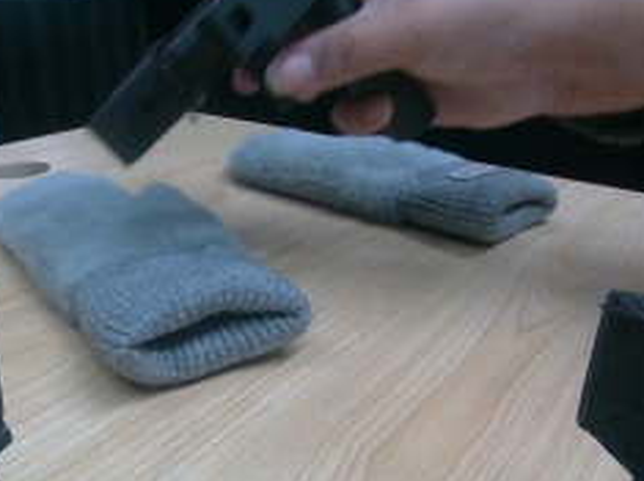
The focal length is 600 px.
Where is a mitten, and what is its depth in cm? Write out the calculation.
Pixel: (381, 180)
Opposite edges: (233, 152), (550, 212)
Size in pixels = √((550 - 233)² + (212 - 152)²) = 323 px
Real size ≈ 21.1 cm
Distance = focal length · real size / size in pixels = 600 · 21.1 / 323 = 39.2 cm
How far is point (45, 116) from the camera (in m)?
1.588
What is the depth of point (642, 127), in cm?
23.7
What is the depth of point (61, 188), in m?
0.332
